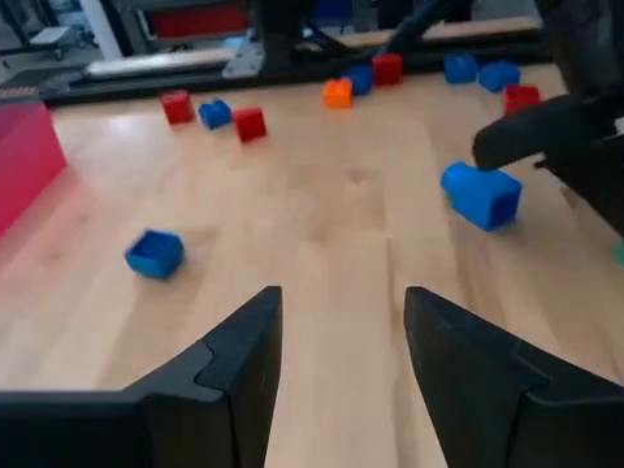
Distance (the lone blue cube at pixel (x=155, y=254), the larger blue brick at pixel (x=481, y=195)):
9.7 in
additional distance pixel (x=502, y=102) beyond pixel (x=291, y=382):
8.4 in
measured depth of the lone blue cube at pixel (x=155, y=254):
12.5 in
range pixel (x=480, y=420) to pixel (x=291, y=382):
7.6 in
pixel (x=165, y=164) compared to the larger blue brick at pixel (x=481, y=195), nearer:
The larger blue brick at pixel (x=481, y=195)
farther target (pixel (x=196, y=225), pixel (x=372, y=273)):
Pixel (x=196, y=225)
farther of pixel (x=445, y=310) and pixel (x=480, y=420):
Pixel (x=445, y=310)
